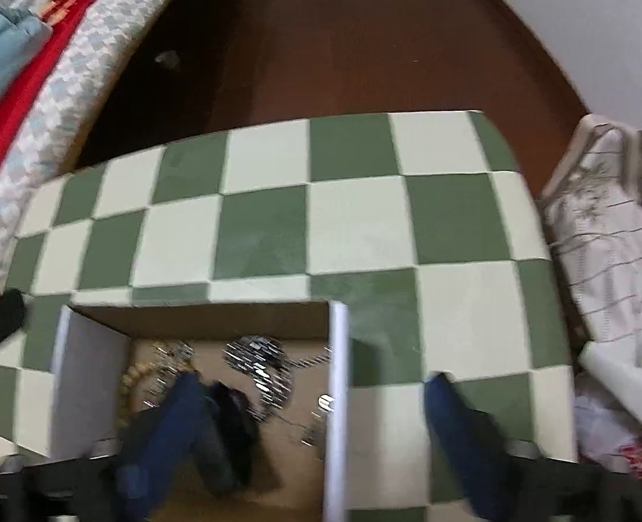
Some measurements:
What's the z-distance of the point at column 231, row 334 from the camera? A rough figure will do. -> 23 cm.
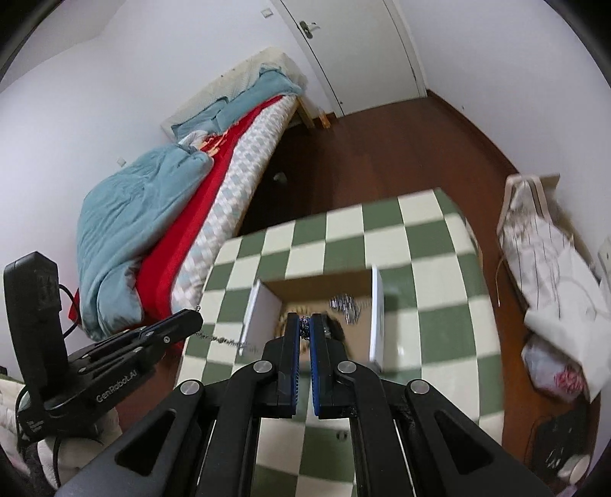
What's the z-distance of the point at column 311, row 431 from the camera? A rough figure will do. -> 25 cm.
